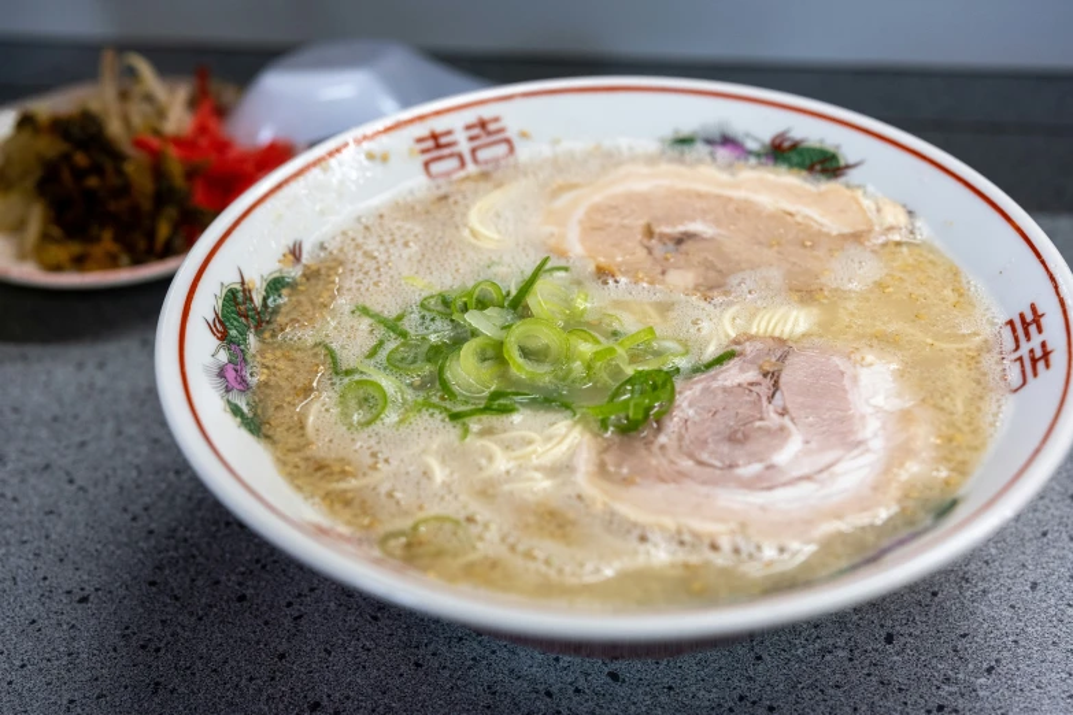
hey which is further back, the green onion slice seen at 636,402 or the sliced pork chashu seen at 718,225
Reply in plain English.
Looks like the sliced pork chashu.
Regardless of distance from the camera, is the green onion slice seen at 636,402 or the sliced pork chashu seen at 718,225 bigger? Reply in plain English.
The sliced pork chashu.
